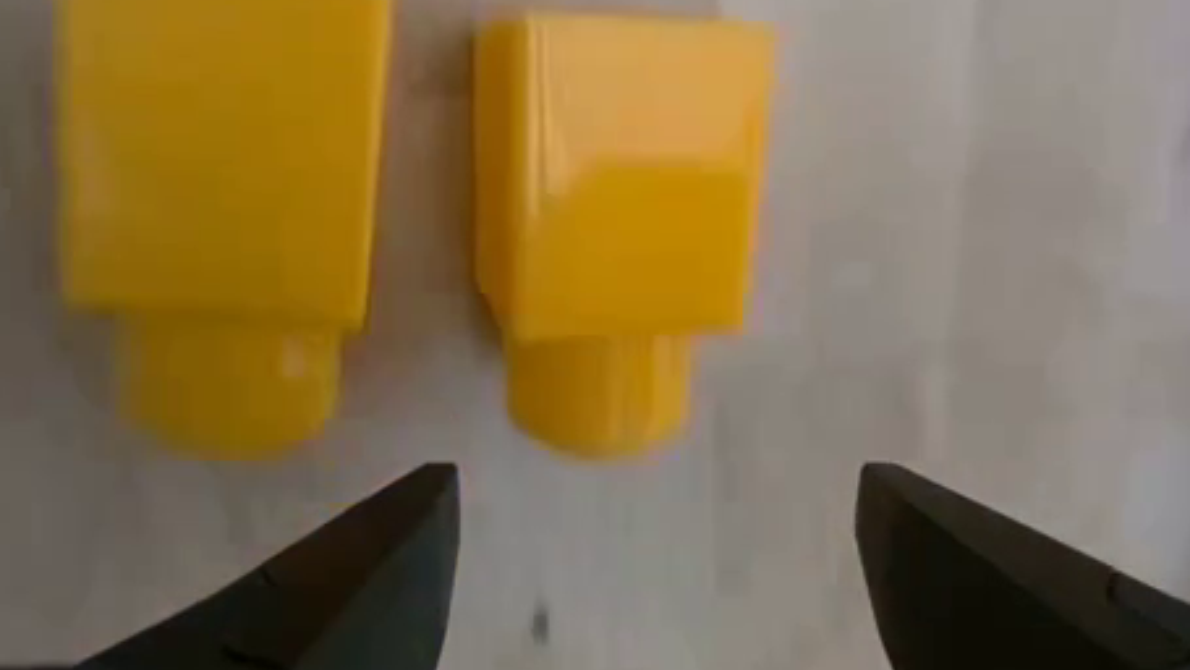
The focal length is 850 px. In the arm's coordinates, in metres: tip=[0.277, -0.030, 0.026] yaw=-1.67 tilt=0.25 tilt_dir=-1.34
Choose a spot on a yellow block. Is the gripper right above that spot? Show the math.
Yellow block: at (223, 45)
Spot straight below the gripper: (596, 409)
Gap right in the picture ≈ -0.048 m
Gap up in the picture ≈ 0.054 m
Picture right, in the arm's axes = (cos(yaw), sin(yaw)) = (cos(-1.67), sin(-1.67)) = (-0.099, -0.995)
Picture up, in the arm's axes = (-sin(yaw), cos(yaw)) = (0.995, -0.099)
Move = gap right × picture right + gap up × picture up = -0.048 × (-0.099, -0.995) + 0.054 × (0.995, -0.099) = (0.058, 0.042) m
New position = tip + move = (0.277, -0.030) + (0.058, 0.042) = (0.335, 0.012) m
Length of the move = √(0.058² + 0.042²) = 0.072 m
Lined up (within 0.02 m)? 0.072 ≥ 0.02, so no
